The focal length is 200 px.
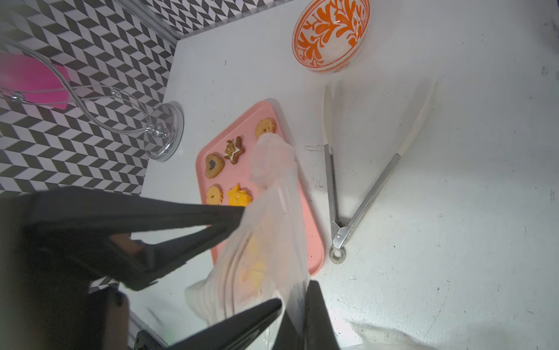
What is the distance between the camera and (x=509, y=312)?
188 millimetres

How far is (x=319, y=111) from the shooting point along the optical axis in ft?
1.053

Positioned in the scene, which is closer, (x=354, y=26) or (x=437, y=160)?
(x=437, y=160)

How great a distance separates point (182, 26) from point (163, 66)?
12.7cm

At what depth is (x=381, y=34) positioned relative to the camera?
0.980 ft

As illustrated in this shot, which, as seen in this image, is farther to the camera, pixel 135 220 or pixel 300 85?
pixel 300 85

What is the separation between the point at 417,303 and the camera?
222 millimetres

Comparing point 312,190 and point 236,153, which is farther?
point 236,153

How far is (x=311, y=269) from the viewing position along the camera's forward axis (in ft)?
0.919

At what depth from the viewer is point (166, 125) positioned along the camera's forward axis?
51.1 centimetres

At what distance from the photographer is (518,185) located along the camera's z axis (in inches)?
7.92

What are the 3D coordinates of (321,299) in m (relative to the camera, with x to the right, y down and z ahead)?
(0.012, 0.045, 0.080)

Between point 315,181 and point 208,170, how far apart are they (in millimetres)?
237

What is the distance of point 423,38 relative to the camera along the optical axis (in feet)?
0.887

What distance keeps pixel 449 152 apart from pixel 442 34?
0.154 m

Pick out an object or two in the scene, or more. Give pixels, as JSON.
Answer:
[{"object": "clear resealable bag", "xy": [272, 212]}]

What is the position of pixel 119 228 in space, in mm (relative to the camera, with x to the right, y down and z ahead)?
(-73, 19, 83)
